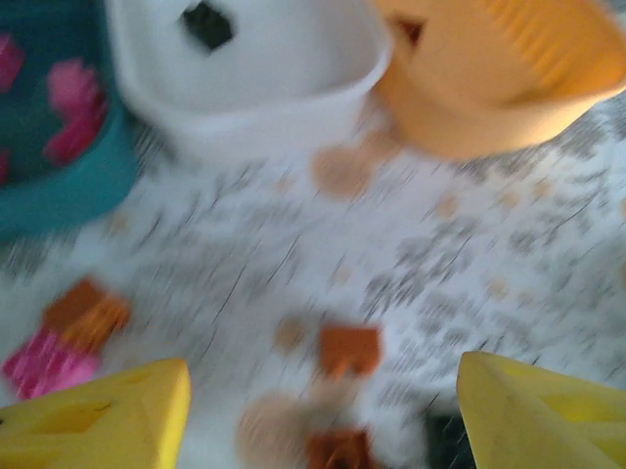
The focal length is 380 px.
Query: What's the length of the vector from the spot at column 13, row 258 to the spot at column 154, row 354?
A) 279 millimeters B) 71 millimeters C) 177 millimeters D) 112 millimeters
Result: D
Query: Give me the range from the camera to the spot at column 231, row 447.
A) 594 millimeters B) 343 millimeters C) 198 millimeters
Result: C
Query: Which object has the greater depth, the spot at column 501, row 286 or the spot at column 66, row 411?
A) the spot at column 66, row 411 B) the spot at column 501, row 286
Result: B
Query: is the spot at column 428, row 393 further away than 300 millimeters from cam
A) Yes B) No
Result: B
